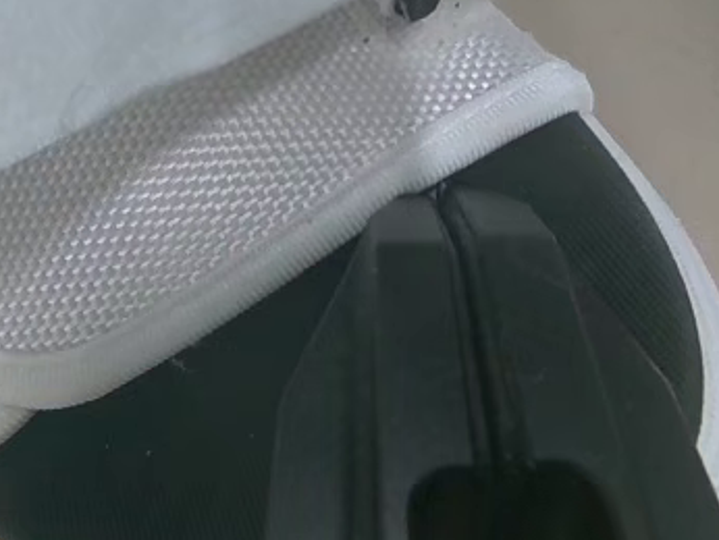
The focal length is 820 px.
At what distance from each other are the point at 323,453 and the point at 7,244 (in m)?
0.054

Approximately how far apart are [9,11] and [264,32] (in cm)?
2.9

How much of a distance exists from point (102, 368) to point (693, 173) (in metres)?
0.084

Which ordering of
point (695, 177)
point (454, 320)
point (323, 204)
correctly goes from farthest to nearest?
point (695, 177) → point (323, 204) → point (454, 320)

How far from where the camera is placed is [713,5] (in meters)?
0.126

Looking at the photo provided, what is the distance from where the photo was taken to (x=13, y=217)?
93 mm

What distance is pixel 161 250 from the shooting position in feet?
0.305

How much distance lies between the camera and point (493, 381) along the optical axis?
0.203 feet

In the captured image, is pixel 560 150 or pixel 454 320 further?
pixel 560 150

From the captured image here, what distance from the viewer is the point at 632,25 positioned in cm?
13.0

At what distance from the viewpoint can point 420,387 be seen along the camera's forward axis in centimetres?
6.2

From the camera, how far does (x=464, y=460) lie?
0.191 feet

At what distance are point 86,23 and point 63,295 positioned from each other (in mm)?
31

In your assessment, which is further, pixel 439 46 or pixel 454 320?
pixel 439 46

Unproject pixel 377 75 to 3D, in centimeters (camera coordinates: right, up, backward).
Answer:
(0.2, 2.3, -9.6)

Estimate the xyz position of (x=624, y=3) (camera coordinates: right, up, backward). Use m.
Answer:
(0.045, 0.045, -0.133)

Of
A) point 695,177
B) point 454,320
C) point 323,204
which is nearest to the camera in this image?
point 454,320

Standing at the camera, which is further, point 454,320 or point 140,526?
point 140,526

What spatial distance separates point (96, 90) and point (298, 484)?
5.2 centimetres

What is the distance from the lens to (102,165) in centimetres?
9.3

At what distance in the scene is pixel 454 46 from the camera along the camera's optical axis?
0.098 m

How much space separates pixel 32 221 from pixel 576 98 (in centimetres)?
7.0

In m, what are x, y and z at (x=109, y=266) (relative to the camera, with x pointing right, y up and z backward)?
(-0.028, 0.000, -0.093)
